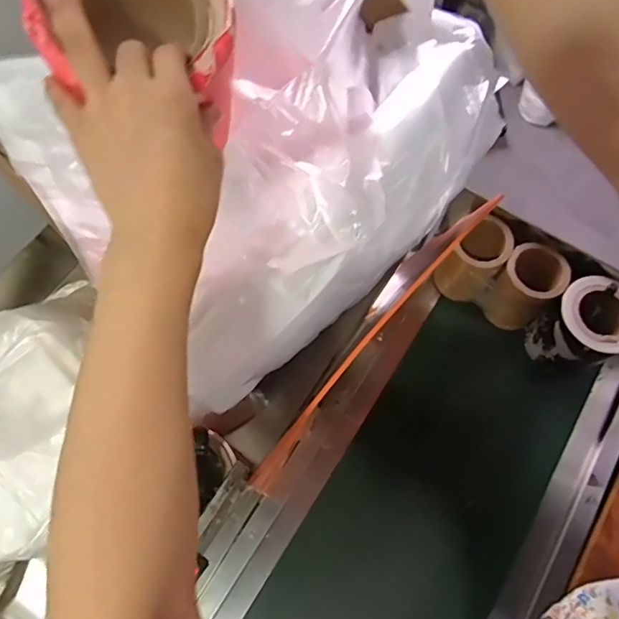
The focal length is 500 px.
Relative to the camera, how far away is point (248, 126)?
0.425 metres

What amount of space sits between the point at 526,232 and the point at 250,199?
0.534m

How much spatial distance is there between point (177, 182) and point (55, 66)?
111 millimetres

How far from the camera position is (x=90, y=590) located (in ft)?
0.727

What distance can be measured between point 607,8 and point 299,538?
0.830 m

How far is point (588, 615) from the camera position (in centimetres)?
26.9

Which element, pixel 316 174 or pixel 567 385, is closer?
pixel 316 174

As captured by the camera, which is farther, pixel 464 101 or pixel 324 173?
pixel 464 101

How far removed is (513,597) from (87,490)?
96.3 cm

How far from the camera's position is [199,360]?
1.358 feet

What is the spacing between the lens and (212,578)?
2.307 feet

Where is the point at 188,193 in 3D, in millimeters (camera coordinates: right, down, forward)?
(-67, -65, 286)

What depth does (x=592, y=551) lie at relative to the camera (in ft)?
2.396

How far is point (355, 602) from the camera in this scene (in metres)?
0.822

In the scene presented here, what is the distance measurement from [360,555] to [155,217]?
2.515 ft

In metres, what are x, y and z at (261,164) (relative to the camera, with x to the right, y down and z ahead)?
(-0.042, -0.127, 0.446)

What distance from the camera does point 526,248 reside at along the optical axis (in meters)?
0.798

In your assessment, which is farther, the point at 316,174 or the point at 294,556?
the point at 294,556

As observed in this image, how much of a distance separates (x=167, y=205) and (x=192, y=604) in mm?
208

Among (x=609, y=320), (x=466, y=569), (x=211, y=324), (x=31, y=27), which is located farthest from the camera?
(x=466, y=569)

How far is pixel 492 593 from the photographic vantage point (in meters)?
0.817

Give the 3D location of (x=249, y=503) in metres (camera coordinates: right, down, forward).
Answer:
(-0.092, 0.298, 0.764)

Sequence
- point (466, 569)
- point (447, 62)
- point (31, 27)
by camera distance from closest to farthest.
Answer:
point (31, 27), point (447, 62), point (466, 569)
